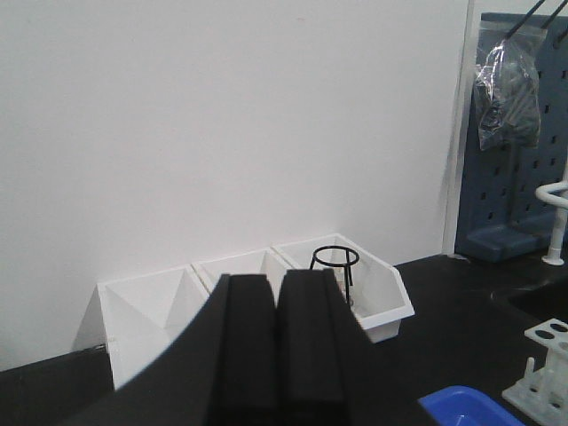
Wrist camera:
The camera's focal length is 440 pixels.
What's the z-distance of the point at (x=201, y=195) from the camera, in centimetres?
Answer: 76.2
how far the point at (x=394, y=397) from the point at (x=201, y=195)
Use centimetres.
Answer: 70.7
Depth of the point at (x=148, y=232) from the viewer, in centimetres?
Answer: 73.6
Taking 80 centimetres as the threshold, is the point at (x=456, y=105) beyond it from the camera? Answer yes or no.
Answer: yes
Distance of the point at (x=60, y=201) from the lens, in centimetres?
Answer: 66.4
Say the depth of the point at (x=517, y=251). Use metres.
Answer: 1.015
